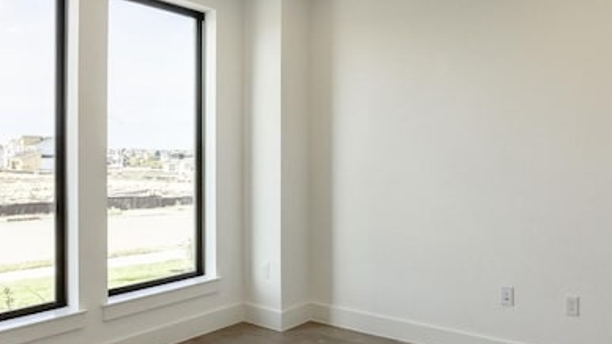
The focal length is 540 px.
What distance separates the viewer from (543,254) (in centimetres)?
319

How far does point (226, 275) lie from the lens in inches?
171

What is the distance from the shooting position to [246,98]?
440 cm

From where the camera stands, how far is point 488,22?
341 centimetres

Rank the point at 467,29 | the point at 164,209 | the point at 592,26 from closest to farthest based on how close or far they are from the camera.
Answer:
1. the point at 592,26
2. the point at 467,29
3. the point at 164,209

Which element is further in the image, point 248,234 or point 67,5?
point 248,234

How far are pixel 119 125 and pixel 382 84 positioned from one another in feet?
6.10

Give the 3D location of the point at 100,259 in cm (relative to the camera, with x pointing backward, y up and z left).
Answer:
(-357, -55, 128)

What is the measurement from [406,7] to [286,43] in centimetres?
98

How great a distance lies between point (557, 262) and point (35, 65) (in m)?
3.37

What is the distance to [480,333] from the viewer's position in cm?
347

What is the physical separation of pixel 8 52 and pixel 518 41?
10.0 feet

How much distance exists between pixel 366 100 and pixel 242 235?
1.49 m

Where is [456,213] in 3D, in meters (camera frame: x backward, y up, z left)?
(-3.58, -0.29, -1.03)

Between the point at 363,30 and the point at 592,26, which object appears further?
the point at 363,30

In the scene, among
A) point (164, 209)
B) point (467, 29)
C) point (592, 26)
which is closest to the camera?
point (592, 26)

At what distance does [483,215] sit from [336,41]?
5.84 ft

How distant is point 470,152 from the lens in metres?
3.50

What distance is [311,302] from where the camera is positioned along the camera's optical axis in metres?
4.40

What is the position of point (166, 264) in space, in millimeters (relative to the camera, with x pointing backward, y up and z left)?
(-4141, -682, 1017)

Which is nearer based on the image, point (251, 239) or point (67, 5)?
point (67, 5)

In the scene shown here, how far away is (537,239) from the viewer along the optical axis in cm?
321

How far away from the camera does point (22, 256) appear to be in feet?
11.1
